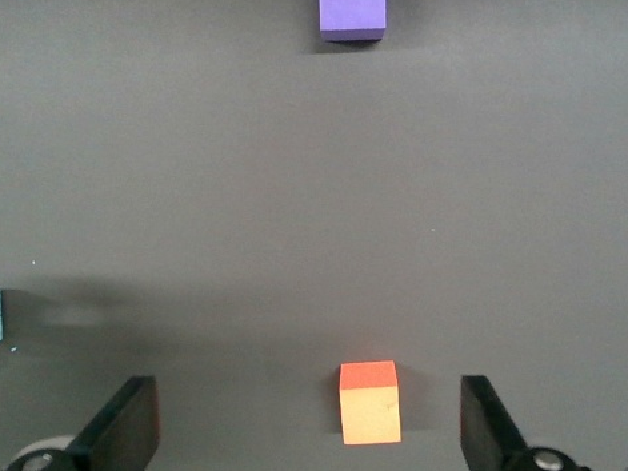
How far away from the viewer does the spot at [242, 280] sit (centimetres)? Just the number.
58.2
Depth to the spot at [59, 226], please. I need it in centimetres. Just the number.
58.7
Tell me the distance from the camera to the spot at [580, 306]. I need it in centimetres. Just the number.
55.6
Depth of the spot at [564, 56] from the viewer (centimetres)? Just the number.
50.5
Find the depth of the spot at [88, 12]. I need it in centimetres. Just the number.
53.6
